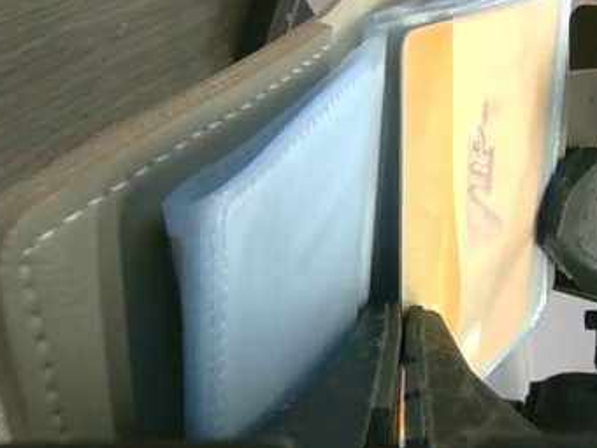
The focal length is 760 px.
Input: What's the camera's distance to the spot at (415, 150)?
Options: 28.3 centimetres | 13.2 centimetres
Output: 13.2 centimetres
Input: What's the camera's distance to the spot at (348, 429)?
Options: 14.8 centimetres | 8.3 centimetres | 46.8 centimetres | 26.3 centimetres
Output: 8.3 centimetres
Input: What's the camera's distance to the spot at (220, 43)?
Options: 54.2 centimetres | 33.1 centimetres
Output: 33.1 centimetres
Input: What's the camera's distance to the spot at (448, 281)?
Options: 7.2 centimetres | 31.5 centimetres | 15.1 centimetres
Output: 15.1 centimetres
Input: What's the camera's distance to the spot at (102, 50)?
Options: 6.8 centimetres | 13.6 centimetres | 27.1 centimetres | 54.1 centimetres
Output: 27.1 centimetres
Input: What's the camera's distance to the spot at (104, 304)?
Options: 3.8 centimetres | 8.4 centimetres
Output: 8.4 centimetres
